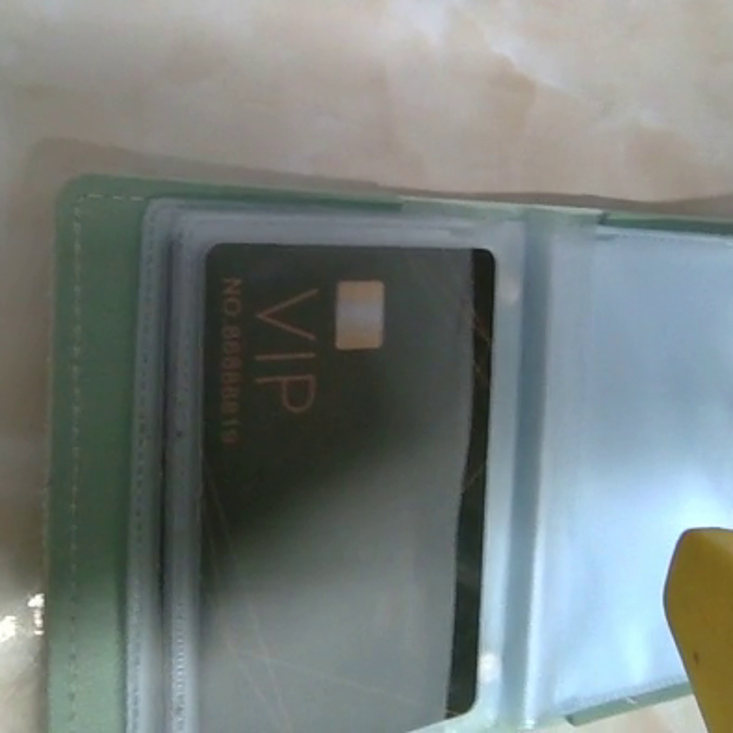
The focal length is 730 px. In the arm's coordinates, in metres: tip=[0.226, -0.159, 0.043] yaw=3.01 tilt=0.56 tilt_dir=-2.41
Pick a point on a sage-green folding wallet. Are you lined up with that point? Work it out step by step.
Sage-green folding wallet: pixel (672, 342)
Where the gripper would land: (254, 511)
Gap right in the image ≈ 0.085 m
Gap up in the image ≈ 0.024 m
Image right, in the arm's axes = (cos(yaw), sin(yaw)) = (cos(3.01), sin(3.01)) = (-0.991, 0.131)
Image up, in the arm's axes = (-sin(yaw), cos(yaw)) = (-0.131, -0.991)
Move = gap right × image right + gap up × image up = 0.085 × (-0.991, 0.131) + 0.024 × (-0.131, -0.991) = (-0.087, -0.013) m
Target = tip + move = (0.226, -0.159) + (-0.087, -0.013) = (0.139, -0.172) m
Length of the move = √((-0.087)² + (-0.013)²) = 0.088 m
Lined up (within 0.02 m)? 0.088 ≥ 0.02, so no
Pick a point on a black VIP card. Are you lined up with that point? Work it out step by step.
Black VIP card: pixel (346, 435)
Where the gripper would land: (254, 511)
Gap right in the image ≈ 0.015 m
Gap up in the image ≈ 0.011 m
Image right, in the arm's axes = (cos(yaw), sin(yaw)) = (cos(3.01), sin(3.01)) = (-0.991, 0.131)
Image up, in the arm's axes = (-sin(yaw), cos(yaw)) = (-0.131, -0.991)
Move = gap right × image right + gap up × image up = 0.015 × (-0.991, 0.131) + 0.011 × (-0.131, -0.991) = (-0.016, -0.009) m
Target = tip + move = (0.226, -0.159) + (-0.016, -0.009) = (0.210, -0.168) m
Length of the move = √((-0.016)² + (-0.009)²) = 0.018 m
Lined up (within 0.02 m)? 0.018 < 0.02, so yes
